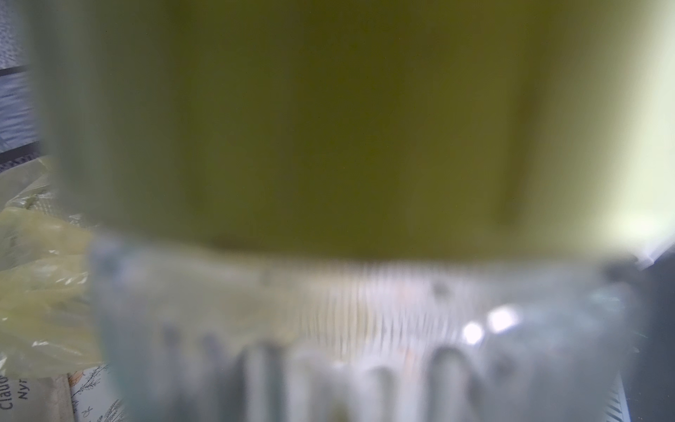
<question>The point at column 254, row 365 is how far from the camera?</question>
<answer>approx. 7.6 centimetres</answer>
<question>What's the distance from my viewpoint to the point at column 423, row 386?</question>
<answer>approx. 8.3 centimetres</answer>
<question>Estimate depth: the point at column 74, row 390.</question>
<answer>approx. 32.0 centimetres</answer>
